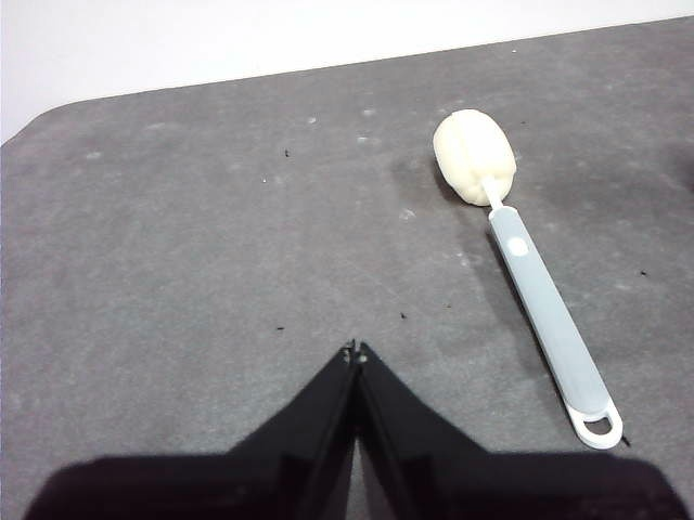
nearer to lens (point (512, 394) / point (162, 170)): point (512, 394)
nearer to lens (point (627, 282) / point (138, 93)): point (627, 282)
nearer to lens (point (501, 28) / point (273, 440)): point (273, 440)
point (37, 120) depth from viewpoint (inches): 25.9
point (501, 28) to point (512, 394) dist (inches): 24.3
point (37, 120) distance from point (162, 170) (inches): 12.2
